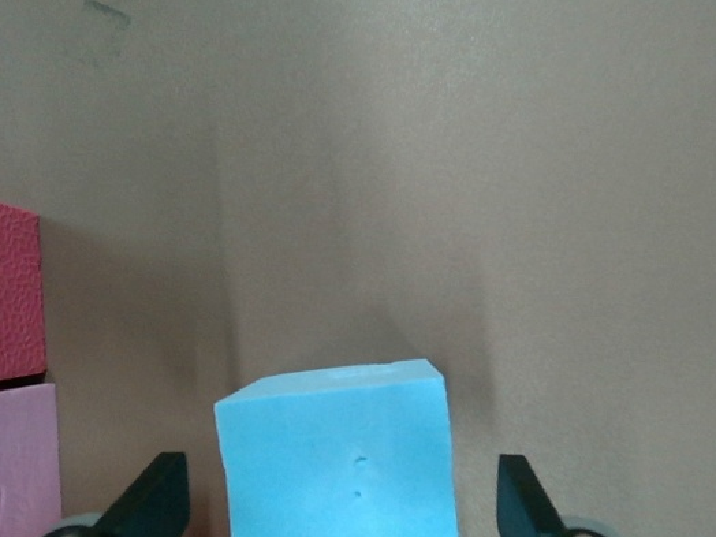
Pick the farther one: the point at 358,406 or the point at 704,96.
The point at 704,96.
Pick the farther one: the point at 414,522 or the point at 646,153.
The point at 646,153.
Please determine how far apart the point at 358,406 and the point at 596,254 are. (in millimeters)
113 millimetres.
distance from camera to the point at 278,250 in millimeters?
198 millimetres.
How far back from the lens is the point at 633,331 in millimeters?
191 millimetres.
Could you check if the point at 596,254 is closer to the camera than 380 millimetres? Write 1 for yes and 0 for no.
1
